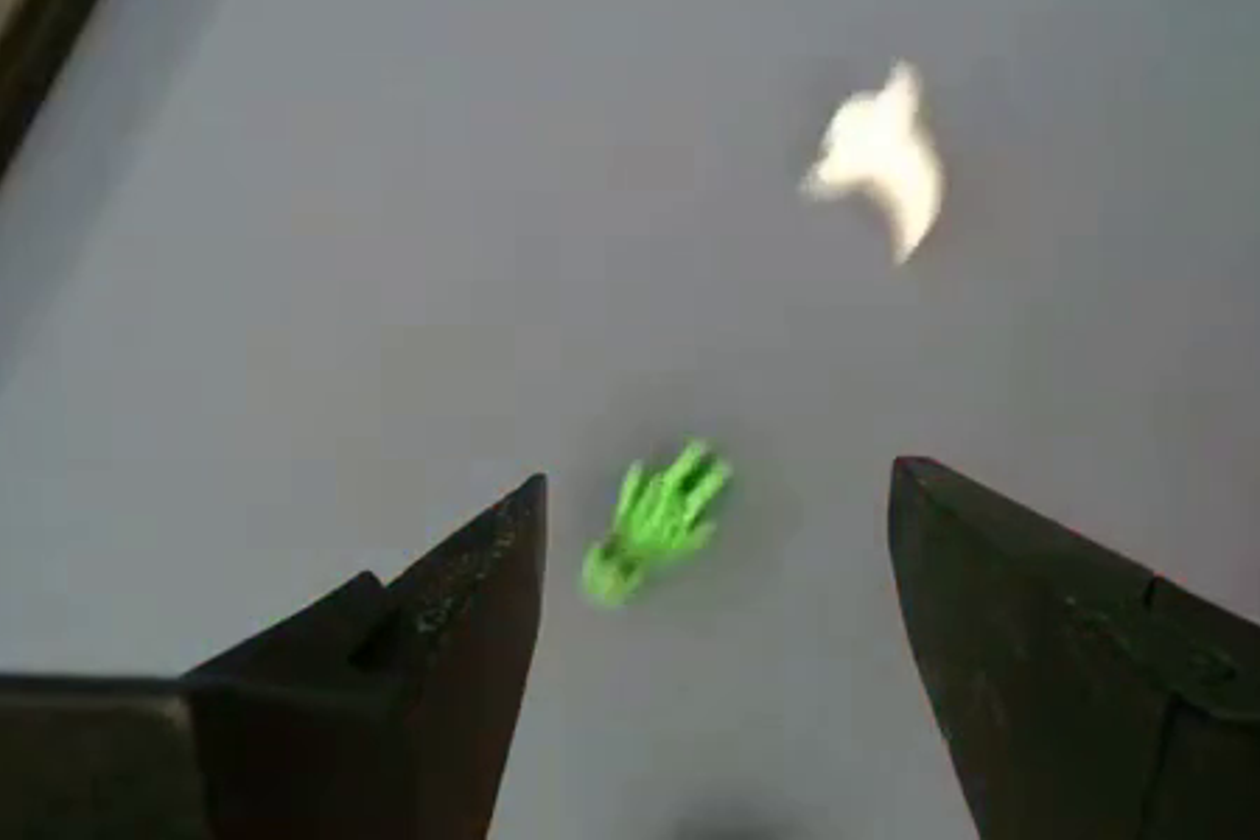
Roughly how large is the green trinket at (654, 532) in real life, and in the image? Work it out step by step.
Real size ~ 3.5 cm
Edges: (620, 603), (701, 440)
Size in pixels = sqrt((701 - 620)**2 + (603 - 440)**2) = 182 px
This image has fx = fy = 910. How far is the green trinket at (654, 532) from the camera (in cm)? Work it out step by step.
Depth = focal length * real size / size in pixels = 910 * 3.5 / 182 = 17.5 cm
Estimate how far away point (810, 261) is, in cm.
18.9
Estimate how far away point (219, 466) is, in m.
0.197
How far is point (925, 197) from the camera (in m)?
0.182
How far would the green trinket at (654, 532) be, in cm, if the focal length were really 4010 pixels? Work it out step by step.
Depth = focal length * real size / size in pixels = 4010 * 3.5 / 182 = 77.1 cm
